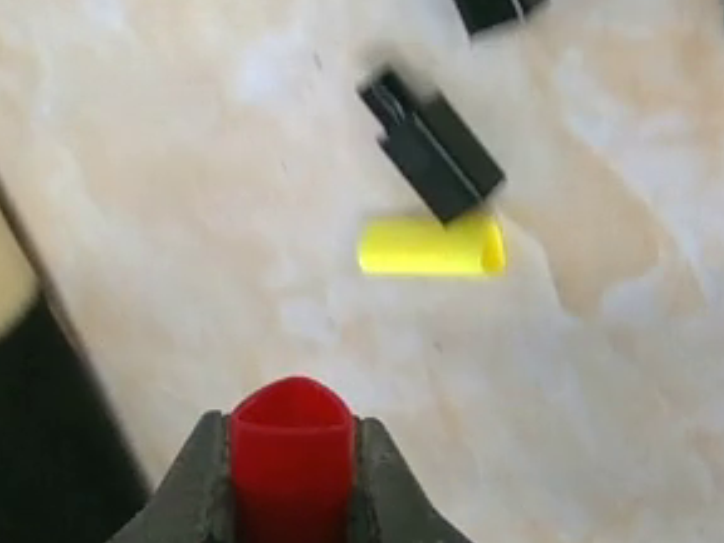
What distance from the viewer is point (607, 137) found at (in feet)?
0.686

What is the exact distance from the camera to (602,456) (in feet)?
0.818

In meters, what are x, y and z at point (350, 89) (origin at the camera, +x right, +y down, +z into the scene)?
(-0.003, -0.038, 0.230)

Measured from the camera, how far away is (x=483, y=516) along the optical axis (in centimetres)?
27.7

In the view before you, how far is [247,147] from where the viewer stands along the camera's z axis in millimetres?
252

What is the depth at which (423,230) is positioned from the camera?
0.235 metres

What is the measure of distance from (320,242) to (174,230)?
44 millimetres

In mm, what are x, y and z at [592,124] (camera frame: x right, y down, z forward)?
(43, -28, 209)

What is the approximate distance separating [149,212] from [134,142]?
20mm

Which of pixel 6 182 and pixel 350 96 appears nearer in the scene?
pixel 350 96

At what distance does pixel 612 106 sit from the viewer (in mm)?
205

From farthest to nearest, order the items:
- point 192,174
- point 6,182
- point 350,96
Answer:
point 6,182 → point 192,174 → point 350,96

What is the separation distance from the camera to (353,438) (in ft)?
0.411

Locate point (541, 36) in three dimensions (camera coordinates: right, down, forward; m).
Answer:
(0.033, -0.043, 0.204)

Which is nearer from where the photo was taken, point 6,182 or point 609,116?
point 609,116

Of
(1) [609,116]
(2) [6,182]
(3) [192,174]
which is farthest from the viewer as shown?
(2) [6,182]

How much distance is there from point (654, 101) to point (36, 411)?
19.0 cm

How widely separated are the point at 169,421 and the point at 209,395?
2.3cm

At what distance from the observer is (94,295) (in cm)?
30.6

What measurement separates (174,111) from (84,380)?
0.101 metres

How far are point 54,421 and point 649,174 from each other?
7.24 inches

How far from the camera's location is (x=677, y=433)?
236 mm

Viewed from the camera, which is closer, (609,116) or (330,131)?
(609,116)
